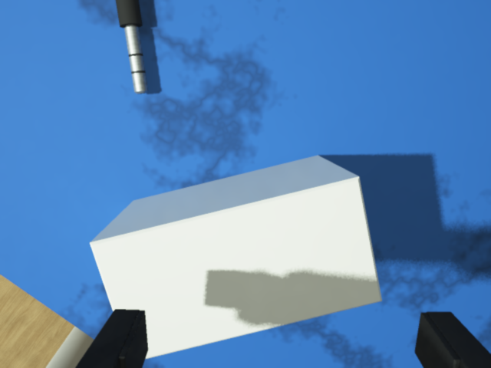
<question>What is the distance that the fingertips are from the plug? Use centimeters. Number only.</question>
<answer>14</answer>
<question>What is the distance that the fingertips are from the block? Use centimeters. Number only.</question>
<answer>3</answer>
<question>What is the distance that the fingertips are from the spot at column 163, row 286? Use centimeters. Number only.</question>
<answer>5</answer>
